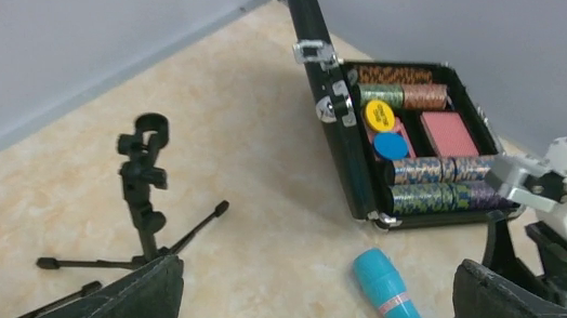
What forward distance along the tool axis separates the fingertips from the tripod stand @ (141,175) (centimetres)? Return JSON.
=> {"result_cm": 17.2}
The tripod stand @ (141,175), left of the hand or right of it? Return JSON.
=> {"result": "left"}
